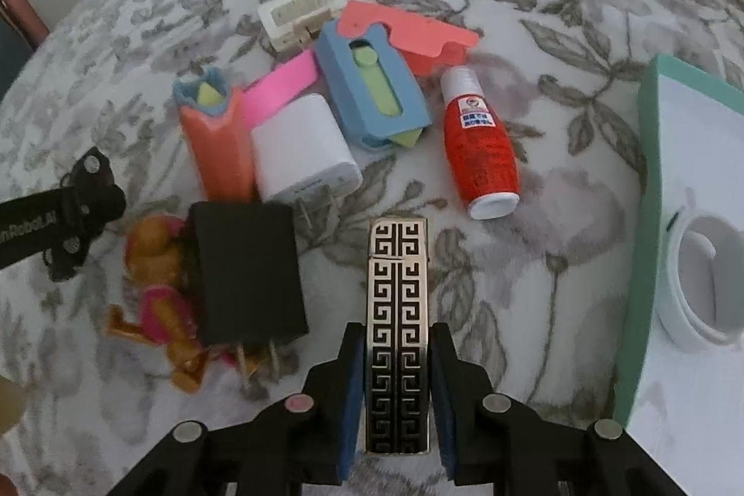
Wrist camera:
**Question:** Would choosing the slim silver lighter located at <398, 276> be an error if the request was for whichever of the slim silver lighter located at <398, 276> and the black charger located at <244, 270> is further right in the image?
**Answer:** no

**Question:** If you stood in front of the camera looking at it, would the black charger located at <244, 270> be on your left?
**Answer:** no

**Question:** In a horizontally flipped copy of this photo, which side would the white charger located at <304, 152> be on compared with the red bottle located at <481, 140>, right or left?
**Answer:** right

